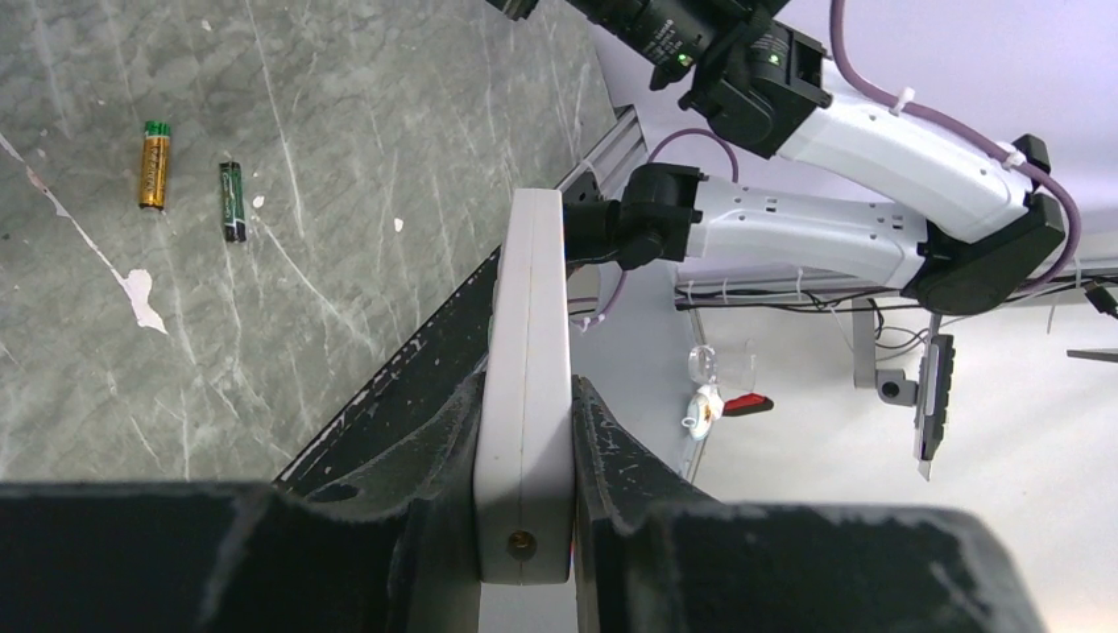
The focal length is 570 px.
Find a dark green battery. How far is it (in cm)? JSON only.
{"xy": [231, 168], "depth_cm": 30.7}
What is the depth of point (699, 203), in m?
0.505
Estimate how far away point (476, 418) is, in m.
0.108
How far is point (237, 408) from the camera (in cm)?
31.1
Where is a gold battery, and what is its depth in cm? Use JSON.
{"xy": [157, 131], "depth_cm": 27.5}
